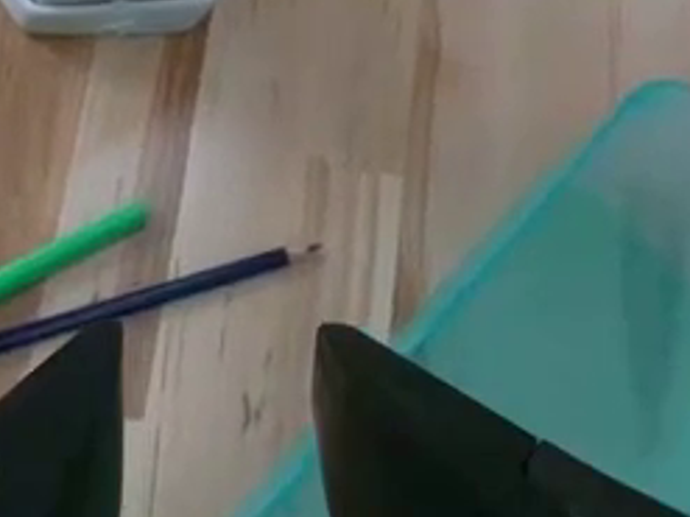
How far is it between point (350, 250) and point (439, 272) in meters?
0.037

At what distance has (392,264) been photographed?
1.202 ft

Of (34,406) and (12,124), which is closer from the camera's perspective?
(34,406)

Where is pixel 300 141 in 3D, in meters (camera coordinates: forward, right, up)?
(0.366, -0.019, 0.047)

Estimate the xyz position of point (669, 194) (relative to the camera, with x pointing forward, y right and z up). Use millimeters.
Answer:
(415, 132, 28)

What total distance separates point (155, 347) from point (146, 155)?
7.5 centimetres

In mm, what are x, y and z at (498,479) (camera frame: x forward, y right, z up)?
(74, 11, -17)

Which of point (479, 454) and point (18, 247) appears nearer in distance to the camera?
point (479, 454)

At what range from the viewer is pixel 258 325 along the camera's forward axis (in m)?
0.343

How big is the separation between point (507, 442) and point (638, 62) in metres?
0.378

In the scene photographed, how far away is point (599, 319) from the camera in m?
0.389

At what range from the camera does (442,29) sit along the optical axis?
0.400 m

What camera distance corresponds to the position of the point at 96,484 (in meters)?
0.076

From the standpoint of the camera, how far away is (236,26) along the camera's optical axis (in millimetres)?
369

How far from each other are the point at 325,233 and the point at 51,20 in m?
0.134

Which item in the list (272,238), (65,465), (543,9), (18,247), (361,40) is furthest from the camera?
(543,9)

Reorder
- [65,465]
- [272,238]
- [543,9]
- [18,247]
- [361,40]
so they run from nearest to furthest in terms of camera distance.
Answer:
1. [65,465]
2. [18,247]
3. [272,238]
4. [361,40]
5. [543,9]

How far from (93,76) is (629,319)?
235mm

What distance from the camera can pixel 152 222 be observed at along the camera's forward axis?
0.338 m

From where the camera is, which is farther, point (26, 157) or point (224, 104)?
point (224, 104)

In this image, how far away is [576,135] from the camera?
0.408 metres

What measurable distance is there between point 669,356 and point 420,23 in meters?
0.167

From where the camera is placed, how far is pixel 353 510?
0.095m
